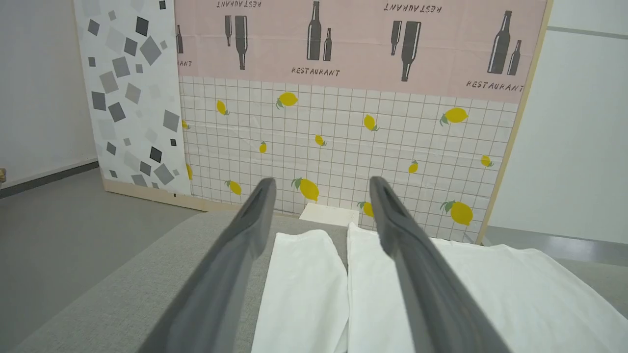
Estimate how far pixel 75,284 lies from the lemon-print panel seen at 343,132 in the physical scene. approx. 104.3 cm
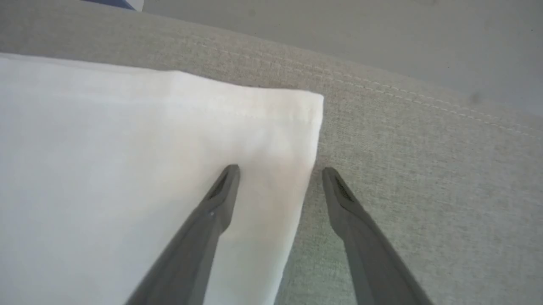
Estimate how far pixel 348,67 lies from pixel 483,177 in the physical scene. approx. 10.3 cm
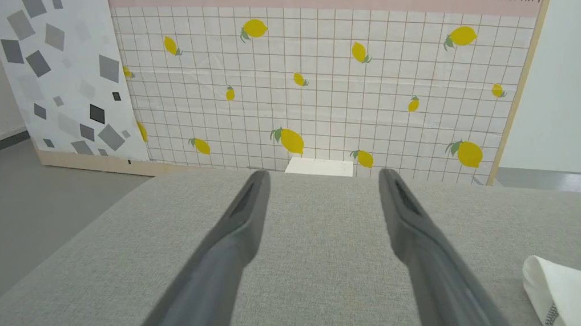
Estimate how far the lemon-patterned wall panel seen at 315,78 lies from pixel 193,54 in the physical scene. approx. 40.5 cm
